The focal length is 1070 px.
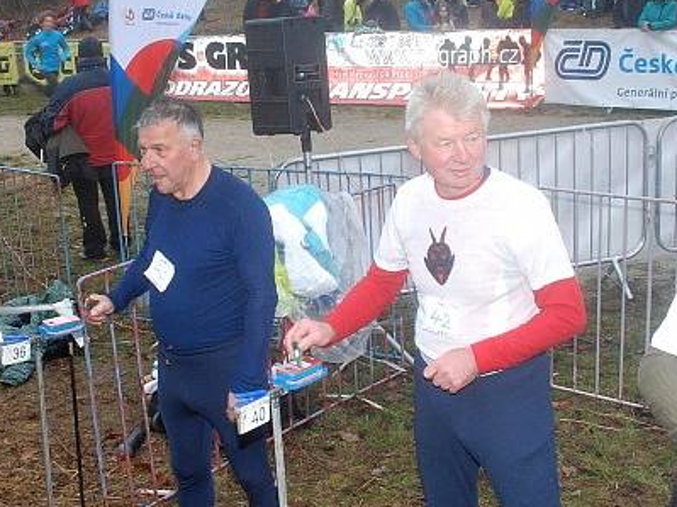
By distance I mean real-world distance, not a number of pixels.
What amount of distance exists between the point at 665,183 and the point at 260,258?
514 cm

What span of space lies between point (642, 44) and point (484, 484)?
1194 cm

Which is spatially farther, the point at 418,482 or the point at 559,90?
the point at 559,90

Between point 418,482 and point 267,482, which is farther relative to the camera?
point 418,482

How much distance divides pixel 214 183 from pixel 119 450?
94.3 inches

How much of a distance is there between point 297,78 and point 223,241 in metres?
3.61

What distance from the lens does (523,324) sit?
9.92 feet

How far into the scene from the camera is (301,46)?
23.1 feet

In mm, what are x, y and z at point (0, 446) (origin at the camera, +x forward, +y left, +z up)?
(5704, 1831, -1049)

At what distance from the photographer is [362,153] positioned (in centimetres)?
721

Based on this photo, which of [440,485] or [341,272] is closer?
[440,485]

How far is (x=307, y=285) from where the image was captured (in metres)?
5.43

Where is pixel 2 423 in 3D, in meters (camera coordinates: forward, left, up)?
(6.04, 1.93, -0.98)

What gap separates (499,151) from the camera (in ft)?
24.7

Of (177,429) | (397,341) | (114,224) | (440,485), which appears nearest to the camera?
(440,485)

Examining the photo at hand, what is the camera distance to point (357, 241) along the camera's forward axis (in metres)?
5.96

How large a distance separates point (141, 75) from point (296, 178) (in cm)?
153

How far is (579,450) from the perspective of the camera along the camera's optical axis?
5421mm

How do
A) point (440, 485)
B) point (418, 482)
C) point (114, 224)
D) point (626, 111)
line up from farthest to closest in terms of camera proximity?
point (626, 111) → point (114, 224) → point (418, 482) → point (440, 485)

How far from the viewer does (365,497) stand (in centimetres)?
500

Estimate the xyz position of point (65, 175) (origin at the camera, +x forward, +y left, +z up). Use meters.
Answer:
(9.21, 2.38, 0.68)

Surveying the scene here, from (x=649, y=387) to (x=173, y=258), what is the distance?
1736mm

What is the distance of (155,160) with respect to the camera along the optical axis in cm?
352
